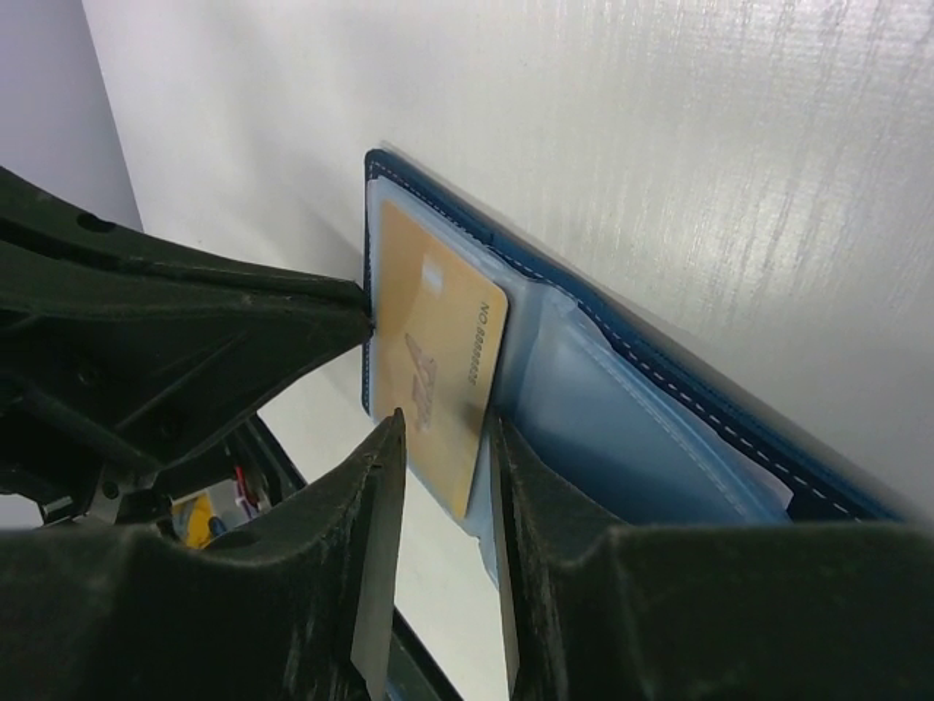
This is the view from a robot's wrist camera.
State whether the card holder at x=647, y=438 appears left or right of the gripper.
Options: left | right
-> right
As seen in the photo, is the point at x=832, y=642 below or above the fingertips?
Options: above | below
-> below
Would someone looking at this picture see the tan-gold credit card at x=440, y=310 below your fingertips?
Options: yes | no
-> no
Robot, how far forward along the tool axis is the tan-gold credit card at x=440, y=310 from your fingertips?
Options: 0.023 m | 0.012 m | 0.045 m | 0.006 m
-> 0.023 m
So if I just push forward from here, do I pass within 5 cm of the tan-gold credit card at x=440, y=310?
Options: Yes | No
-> Yes
